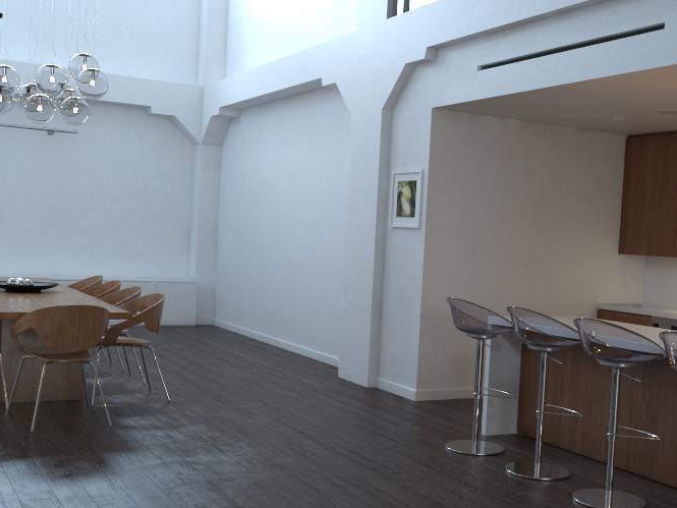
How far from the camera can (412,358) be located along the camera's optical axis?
7.76 m

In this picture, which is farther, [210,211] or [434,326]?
[210,211]

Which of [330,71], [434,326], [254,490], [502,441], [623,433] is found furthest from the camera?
[330,71]

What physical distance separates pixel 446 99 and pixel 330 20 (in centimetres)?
296

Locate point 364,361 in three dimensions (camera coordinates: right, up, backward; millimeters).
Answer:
(247, -998, -8328)

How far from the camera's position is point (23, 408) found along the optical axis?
6712 millimetres

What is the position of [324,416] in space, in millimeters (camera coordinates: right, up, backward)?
(-106, -1239, -6857)

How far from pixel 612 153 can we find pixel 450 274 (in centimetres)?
217

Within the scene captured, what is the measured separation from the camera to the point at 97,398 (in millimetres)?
7213

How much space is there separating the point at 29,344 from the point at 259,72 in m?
5.11

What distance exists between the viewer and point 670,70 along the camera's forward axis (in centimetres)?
544

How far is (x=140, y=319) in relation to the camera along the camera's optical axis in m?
7.06

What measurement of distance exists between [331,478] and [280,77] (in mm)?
6210

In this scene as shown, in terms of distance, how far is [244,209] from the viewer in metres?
12.1

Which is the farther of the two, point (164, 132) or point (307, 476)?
point (164, 132)

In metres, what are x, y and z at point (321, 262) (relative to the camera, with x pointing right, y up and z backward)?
(-0.19, -0.09, -9.94)

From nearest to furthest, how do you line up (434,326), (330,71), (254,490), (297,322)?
(254,490) < (434,326) < (330,71) < (297,322)

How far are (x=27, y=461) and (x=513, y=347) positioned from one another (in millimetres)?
3321

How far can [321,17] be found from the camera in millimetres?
10156

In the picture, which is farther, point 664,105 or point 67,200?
point 67,200

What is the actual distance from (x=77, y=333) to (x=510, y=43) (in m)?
3.72

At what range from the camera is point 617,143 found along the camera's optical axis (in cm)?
859

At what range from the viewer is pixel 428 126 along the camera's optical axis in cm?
768
